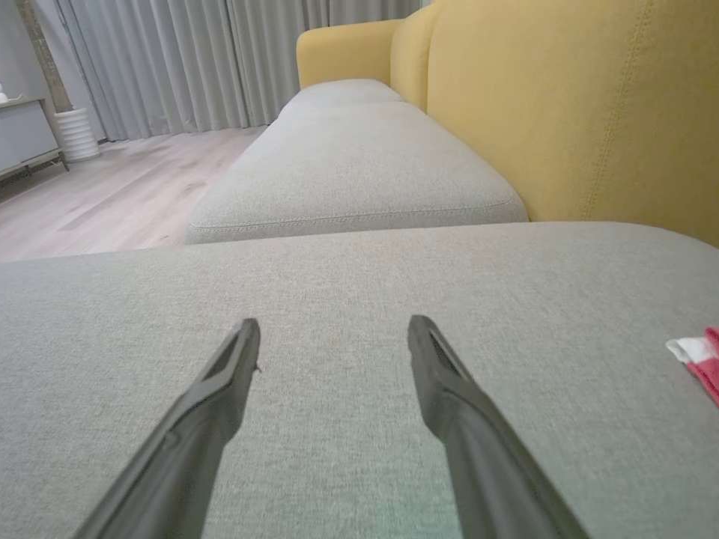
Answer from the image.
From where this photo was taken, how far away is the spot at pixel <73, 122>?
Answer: about 267.1 cm
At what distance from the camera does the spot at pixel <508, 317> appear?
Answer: about 25.2 cm
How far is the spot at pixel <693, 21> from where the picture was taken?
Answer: about 40.1 cm
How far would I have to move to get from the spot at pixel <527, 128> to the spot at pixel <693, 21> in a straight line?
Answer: about 24.2 cm
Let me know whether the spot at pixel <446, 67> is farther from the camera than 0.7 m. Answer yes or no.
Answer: yes
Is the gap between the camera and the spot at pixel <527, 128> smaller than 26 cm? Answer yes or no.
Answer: no
